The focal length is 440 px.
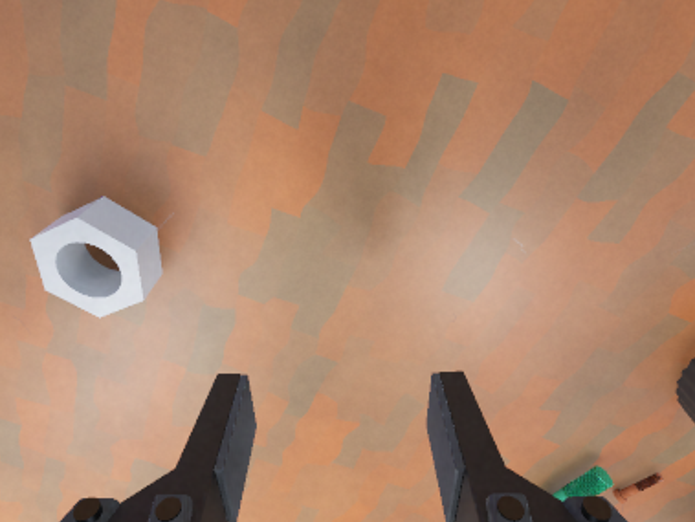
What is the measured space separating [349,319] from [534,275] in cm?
6.7

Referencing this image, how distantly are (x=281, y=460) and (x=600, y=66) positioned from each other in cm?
19.8

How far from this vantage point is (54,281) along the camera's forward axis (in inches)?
5.48

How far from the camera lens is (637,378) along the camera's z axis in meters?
0.18

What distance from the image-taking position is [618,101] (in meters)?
0.13

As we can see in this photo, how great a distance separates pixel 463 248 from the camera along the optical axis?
5.92 inches

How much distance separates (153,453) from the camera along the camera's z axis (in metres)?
0.21

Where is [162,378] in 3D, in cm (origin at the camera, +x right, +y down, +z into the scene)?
(-7.9, 5.0, 18.3)

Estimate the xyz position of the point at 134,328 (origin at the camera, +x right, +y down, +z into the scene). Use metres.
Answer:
(-0.084, 0.027, 0.170)

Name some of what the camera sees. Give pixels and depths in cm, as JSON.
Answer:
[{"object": "bolt", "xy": [637, 488], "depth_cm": 20.6}, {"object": "nut", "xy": [87, 273], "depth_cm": 14.9}]

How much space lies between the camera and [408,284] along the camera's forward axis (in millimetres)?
158

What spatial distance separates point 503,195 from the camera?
0.14 meters

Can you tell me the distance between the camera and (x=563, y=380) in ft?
0.59
